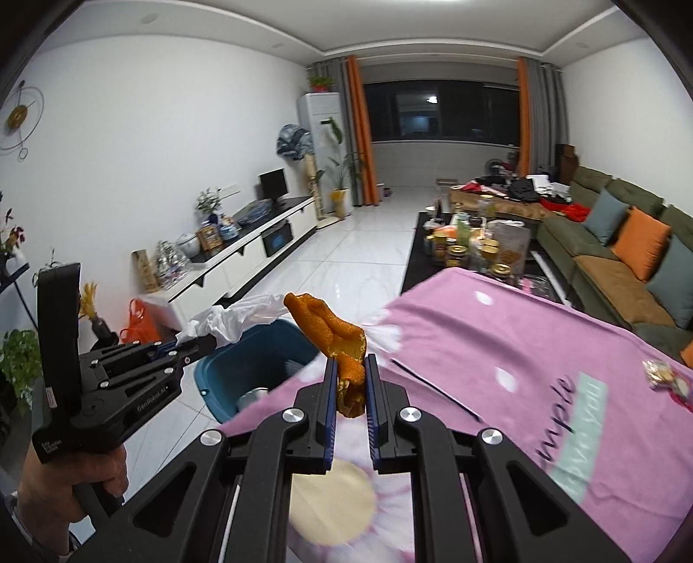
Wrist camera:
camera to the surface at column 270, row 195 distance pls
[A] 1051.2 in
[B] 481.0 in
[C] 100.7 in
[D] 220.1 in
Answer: C
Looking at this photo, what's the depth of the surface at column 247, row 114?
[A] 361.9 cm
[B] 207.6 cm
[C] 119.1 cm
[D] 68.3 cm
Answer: B
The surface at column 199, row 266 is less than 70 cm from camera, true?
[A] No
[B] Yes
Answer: A
